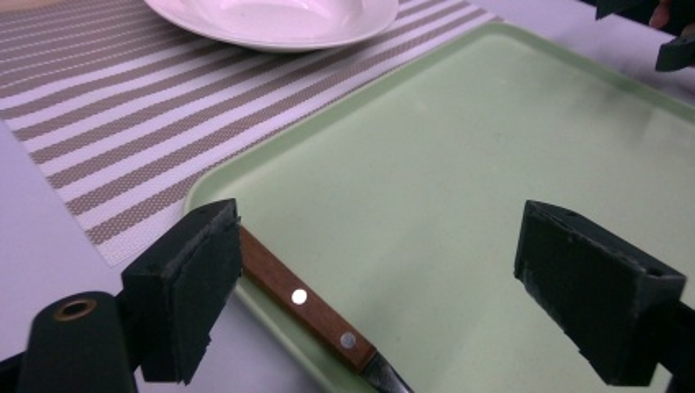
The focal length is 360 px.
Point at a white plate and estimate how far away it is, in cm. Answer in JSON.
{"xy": [264, 25], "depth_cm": 31.1}
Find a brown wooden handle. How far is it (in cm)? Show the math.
Position in the image: (266, 271)
Edge pixels: (290, 311), (310, 289)
Span in the image = √((310 - 290)² + (311 - 289)²) = 30 px
Real span ≈ 1.3 cm
Distance = focal length · real span / span in the image = 360 · 1.3 / 30 = 15.6 cm
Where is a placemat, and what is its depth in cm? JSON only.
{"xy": [138, 102], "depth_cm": 23.6}
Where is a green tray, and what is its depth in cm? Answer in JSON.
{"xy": [382, 192], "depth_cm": 21.4}
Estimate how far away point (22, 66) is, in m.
0.241
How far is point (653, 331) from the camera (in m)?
0.064
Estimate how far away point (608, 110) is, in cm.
30.9
